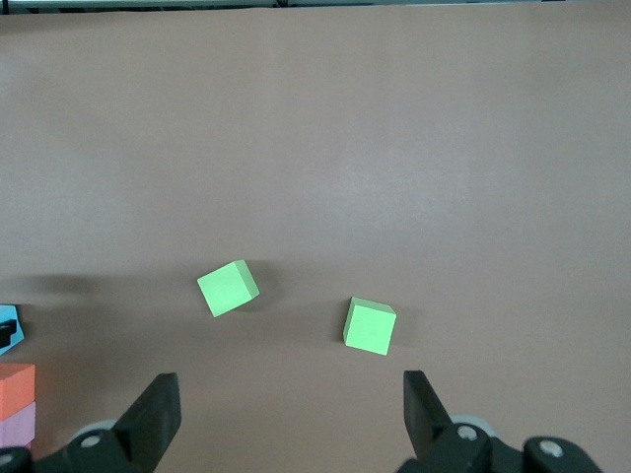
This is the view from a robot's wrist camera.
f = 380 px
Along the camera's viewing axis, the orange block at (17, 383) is 58 centimeters out.
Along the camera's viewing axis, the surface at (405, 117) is 58 centimeters out.
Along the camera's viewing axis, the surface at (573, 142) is 57 centimeters out.
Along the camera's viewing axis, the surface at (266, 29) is 57 centimeters out.
